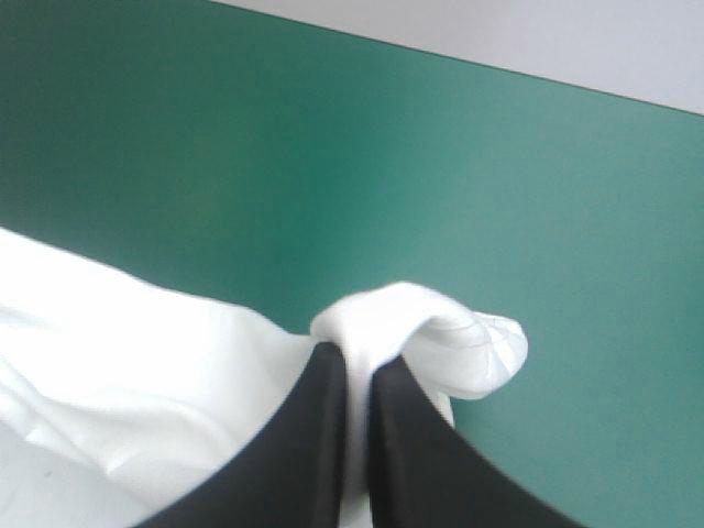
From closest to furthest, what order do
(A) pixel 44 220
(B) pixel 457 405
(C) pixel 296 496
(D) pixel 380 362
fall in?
1. (C) pixel 296 496
2. (D) pixel 380 362
3. (B) pixel 457 405
4. (A) pixel 44 220

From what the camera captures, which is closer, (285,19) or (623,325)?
(623,325)

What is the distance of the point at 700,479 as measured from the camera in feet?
1.224

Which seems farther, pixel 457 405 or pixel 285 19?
pixel 285 19

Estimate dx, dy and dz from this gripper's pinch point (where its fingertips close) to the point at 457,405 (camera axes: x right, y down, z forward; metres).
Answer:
(0.078, 0.093, 0.286)

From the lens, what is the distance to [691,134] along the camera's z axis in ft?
1.686

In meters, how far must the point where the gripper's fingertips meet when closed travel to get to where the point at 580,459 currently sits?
0.330

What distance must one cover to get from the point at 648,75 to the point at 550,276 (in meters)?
0.227

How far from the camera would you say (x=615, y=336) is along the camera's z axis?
16.73 inches

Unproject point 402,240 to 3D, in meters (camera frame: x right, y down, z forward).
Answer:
(0.045, 0.002, 0.480)

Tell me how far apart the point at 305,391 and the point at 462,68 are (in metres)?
0.538

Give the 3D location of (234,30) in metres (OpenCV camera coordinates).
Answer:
(-0.133, -0.238, 0.626)

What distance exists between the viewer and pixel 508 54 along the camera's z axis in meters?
0.561

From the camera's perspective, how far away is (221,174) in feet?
1.737

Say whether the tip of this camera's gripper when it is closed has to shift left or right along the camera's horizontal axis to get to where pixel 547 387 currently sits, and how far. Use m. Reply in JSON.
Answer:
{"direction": "right", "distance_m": 0.145}

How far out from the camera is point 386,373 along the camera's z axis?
102 mm

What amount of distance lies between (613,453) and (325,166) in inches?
13.18

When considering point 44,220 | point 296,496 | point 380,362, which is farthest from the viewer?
point 44,220

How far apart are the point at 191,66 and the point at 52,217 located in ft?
0.713

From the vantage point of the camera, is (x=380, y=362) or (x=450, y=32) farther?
(x=450, y=32)

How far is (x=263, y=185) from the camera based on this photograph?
1.705ft

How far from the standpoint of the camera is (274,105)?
56.8 cm

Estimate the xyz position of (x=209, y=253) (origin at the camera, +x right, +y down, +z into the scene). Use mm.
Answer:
(-126, 14, 486)

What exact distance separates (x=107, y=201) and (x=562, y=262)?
419 mm

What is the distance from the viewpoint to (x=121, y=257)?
1.611ft

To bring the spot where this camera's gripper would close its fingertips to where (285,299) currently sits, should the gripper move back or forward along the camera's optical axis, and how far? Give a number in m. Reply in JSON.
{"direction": "forward", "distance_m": 0.337}

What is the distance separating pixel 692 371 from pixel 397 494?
42.7 cm
